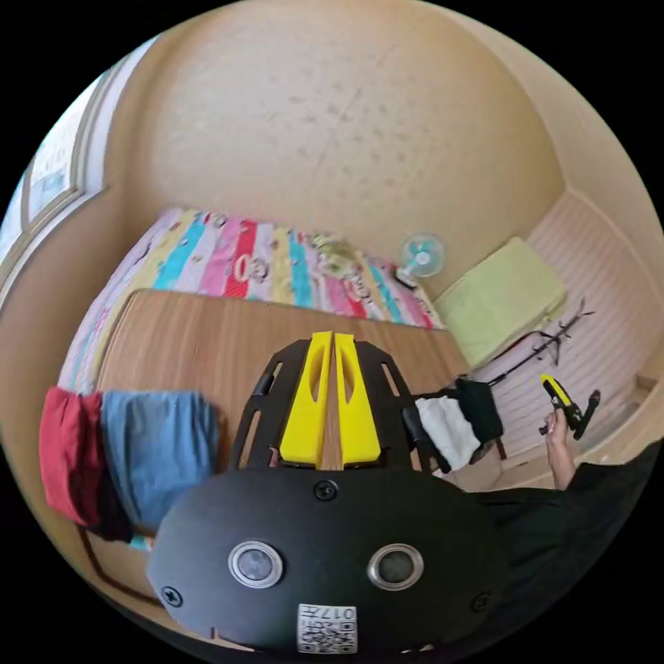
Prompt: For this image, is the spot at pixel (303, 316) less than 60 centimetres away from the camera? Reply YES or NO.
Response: NO

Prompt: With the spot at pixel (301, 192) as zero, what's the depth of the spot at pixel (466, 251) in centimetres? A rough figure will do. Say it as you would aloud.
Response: seventy-five centimetres

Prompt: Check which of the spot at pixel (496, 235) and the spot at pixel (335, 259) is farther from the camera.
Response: the spot at pixel (496, 235)

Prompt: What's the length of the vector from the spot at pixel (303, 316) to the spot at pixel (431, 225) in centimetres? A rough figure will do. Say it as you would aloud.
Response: one hundred seventy-five centimetres

